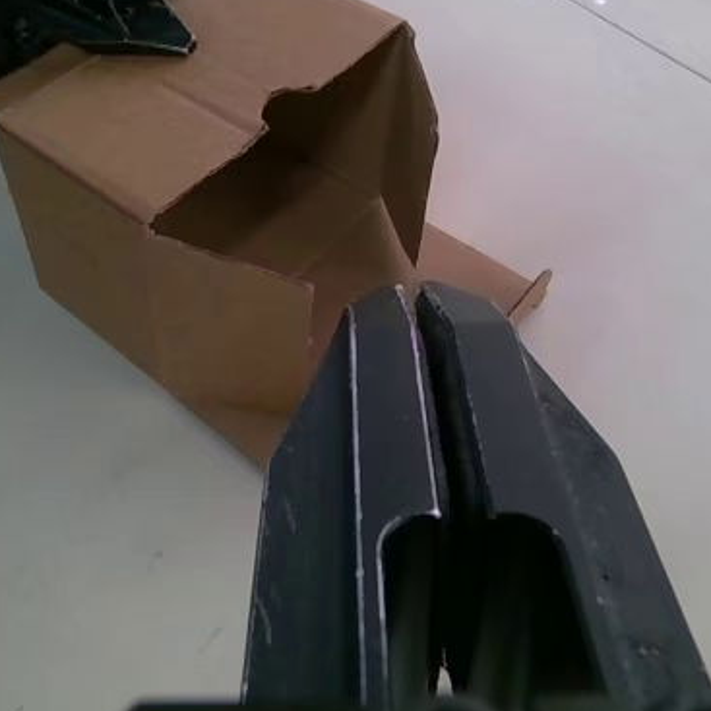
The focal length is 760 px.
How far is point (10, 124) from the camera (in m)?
0.19
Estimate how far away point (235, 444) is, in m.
0.22
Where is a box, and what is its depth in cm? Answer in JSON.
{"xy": [285, 217], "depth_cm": 25.9}
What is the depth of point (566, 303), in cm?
24.8
